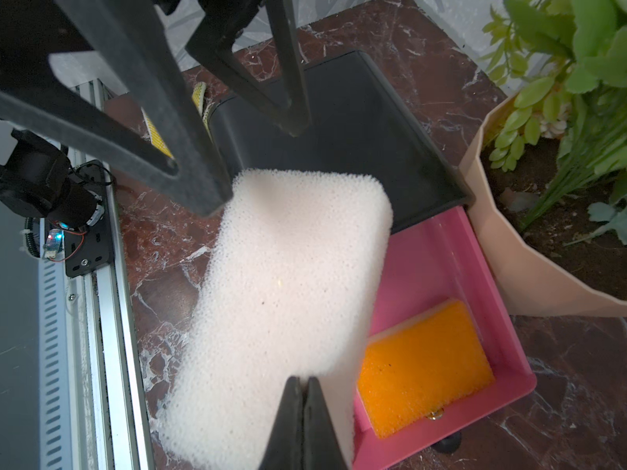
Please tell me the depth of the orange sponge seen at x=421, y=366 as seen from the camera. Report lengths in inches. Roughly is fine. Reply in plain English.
From where the picture was taken, the orange sponge seen at x=421, y=366 is about 9 in away.

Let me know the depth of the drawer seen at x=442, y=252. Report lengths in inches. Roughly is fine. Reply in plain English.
The camera is separated from the drawer seen at x=442, y=252 by 10 in.

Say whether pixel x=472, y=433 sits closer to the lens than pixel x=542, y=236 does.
No

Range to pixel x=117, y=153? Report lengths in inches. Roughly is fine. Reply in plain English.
By my estimate, pixel x=117, y=153 is 3 in from the camera.

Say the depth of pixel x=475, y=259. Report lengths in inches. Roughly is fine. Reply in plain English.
The photo places pixel x=475, y=259 at a depth of 9 in.

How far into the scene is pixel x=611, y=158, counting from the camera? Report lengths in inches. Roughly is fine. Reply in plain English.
Pixel x=611, y=158 is at a depth of 8 in.

